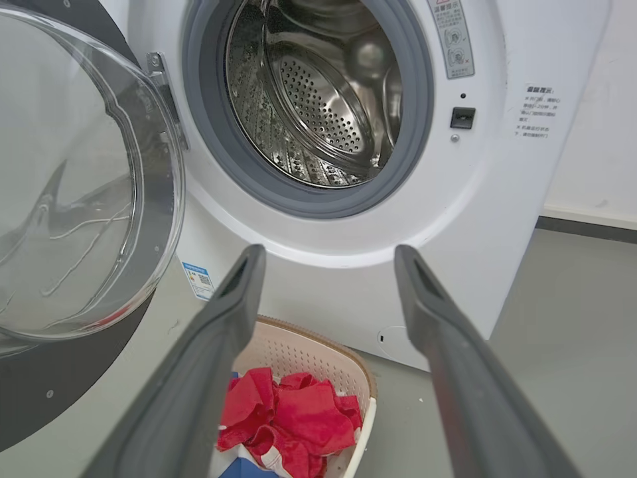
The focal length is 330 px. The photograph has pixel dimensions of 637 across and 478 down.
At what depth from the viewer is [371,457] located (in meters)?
0.525

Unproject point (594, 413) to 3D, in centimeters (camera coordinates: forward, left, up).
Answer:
(54.5, -48.2, -30.6)

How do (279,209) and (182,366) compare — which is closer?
(182,366)

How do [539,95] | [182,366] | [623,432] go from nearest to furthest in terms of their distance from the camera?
[182,366] → [539,95] → [623,432]

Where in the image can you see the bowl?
(20, 185)

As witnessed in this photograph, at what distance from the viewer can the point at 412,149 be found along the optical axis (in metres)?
0.383

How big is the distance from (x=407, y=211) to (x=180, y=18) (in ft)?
1.252

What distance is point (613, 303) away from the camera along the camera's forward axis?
0.722 metres

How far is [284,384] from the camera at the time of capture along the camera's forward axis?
57.9 centimetres

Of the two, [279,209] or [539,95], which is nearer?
[539,95]

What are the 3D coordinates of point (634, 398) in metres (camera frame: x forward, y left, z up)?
(0.557, -0.570, -0.289)

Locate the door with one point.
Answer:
(0, 411)

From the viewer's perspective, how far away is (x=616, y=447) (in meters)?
0.499

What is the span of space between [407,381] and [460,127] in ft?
1.572

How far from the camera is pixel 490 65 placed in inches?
11.94

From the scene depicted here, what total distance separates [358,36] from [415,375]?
696 millimetres

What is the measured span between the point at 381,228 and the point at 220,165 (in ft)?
0.898

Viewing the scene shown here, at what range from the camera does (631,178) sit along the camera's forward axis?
0.786 metres

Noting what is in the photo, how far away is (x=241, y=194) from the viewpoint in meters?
0.542
